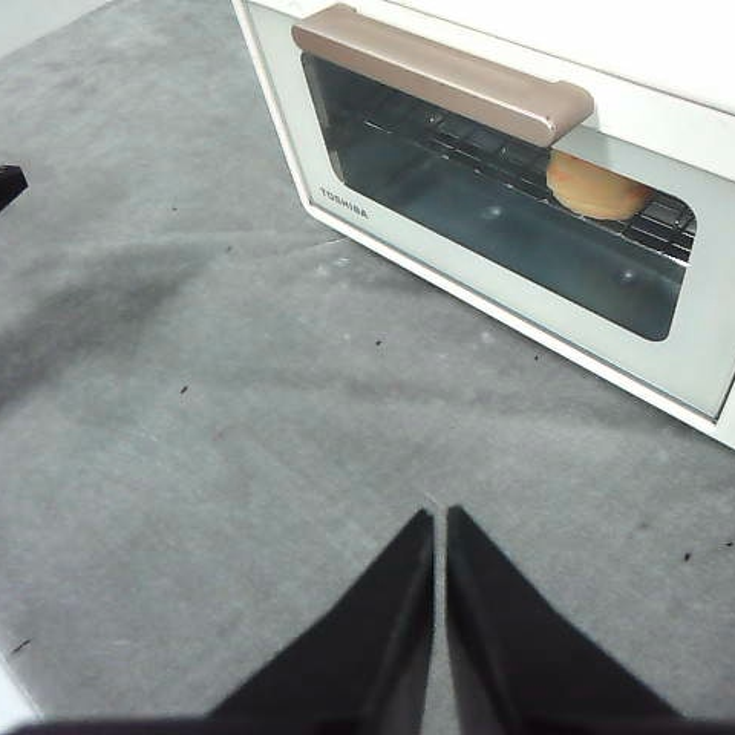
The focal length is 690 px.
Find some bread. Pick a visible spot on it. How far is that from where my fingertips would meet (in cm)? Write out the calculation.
Where the fingertips would meet: pixel (441, 531), depth ~ 12.3 cm
Bread: pixel (585, 187), depth ~ 33.9 cm
Ahead = object depth - fingertip depth = 33.9 - 12.3 = 21.6 cm
Right of the fingertips ~ 7.2 cm
Down from the fingertips ~ -11.7 cm
Straight-line distance = sqrt(ahead**2 + right**2 + down**2) = sqrt(21.6**2 + 7.2**2 + (-11.7)**2) = 25.6 cm
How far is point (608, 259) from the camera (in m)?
0.44
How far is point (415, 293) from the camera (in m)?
0.46
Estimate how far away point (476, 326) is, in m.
0.44
